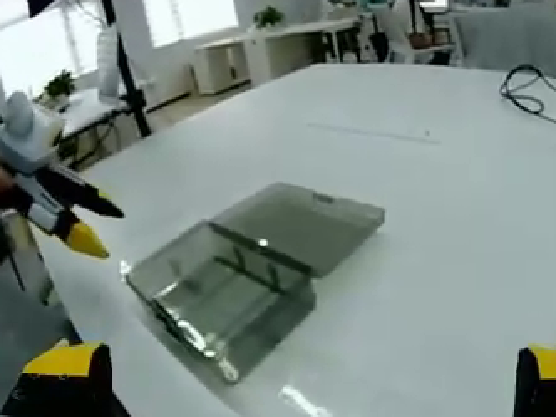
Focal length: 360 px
How far are the spot at pixel (x=359, y=303) and the spot at pixel (x=454, y=121) from each other in cm? Roughly is fine. Leave out the unit.
47
Between the spot at pixel (x=454, y=121) and the spot at pixel (x=359, y=303), which is further from where the shot was taken?
spot at pixel (x=454, y=121)
Can you tell how far the spot at pixel (x=414, y=265) is from the camera in cm? Roughly is fine. Leave out the unit.
33
i need the depth for the spot at pixel (x=431, y=350)
In cm, please. Roughly is fine. Leave out the unit.
24
I'd like the distance from the camera to the spot at pixel (x=54, y=163). In cm, please. Roughly is fine. Leave out the unit.
38
